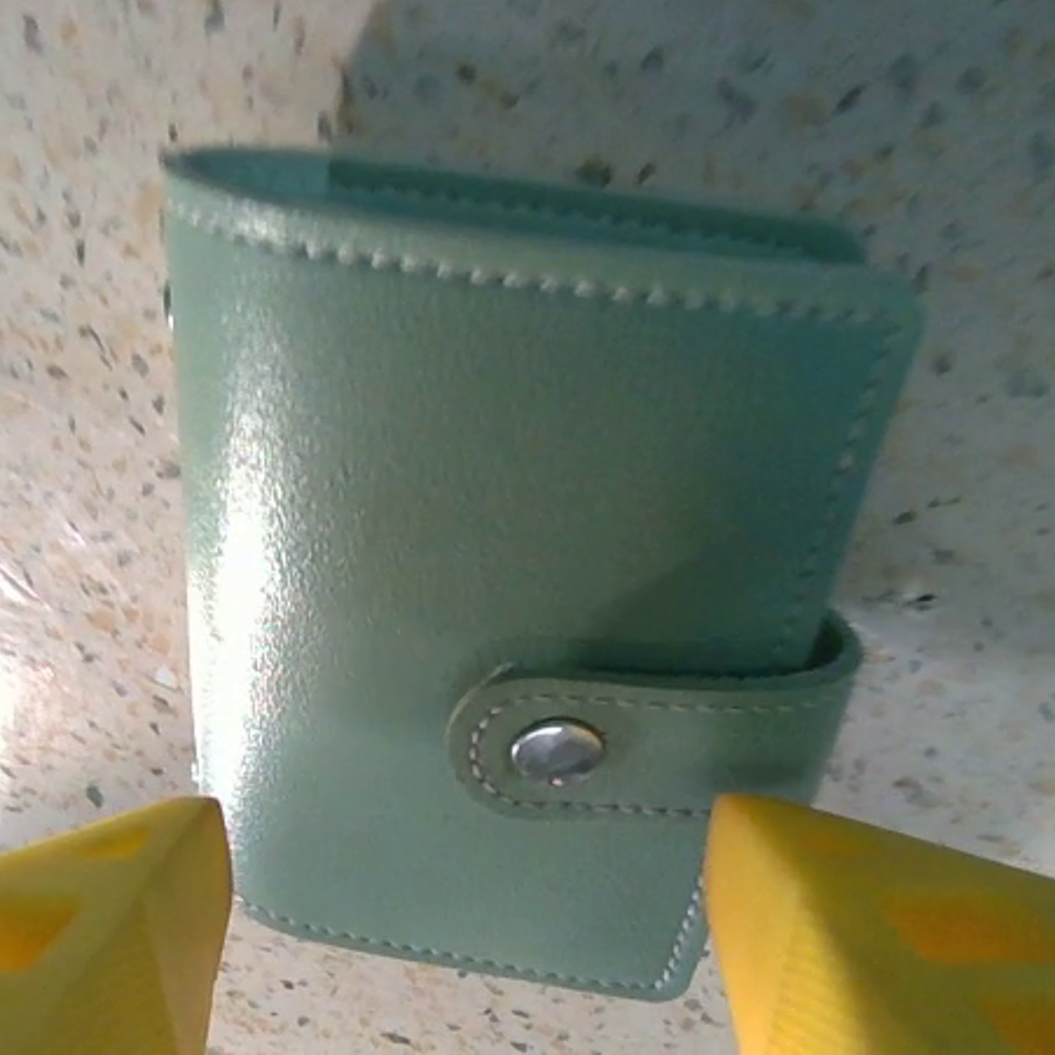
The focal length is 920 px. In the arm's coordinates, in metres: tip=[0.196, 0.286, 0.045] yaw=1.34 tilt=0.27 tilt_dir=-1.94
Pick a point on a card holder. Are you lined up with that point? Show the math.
Card holder: pixel (529, 445)
Where the gripper would land: (484, 793)
Gap right in the picture ≈ 0.004 m
Gap up in the picture ≈ 0.040 m
Picture right, in the arm's axes = (cos(yaw), sin(yaw)) = (cos(1.34), sin(1.34)) = (0.229, 0.973)
Picture up, in the arm's axes = (-sin(yaw), cos(yaw)) = (-0.973, 0.229)
Move = gap right · picture right + gap up · picture up = 0.004 · (0.229, 0.973) + 0.040 · (-0.973, 0.229) = (-0.038, 0.013) m
New position = tip + move = (0.196, 0.286) + (-0.038, 0.013) = (0.158, 0.299) m
Length of the move = √((-0.038)² + 0.013²) = 0.040 m
Lined up (within 0.02 m)? 0.040 ≥ 0.02, so no
